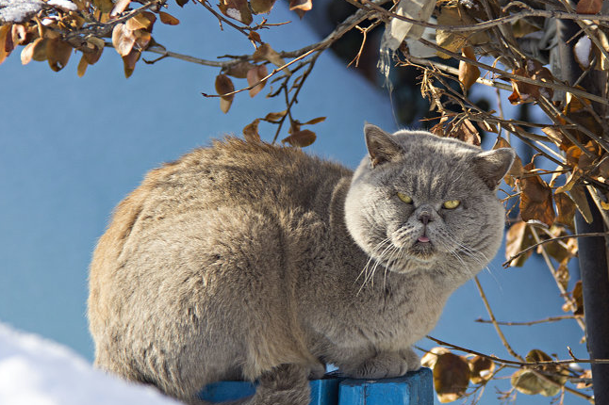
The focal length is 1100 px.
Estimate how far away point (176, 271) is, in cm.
91.6
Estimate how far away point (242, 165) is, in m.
1.016
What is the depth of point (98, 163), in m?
1.462
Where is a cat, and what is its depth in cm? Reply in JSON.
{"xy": [287, 267], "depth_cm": 97.6}
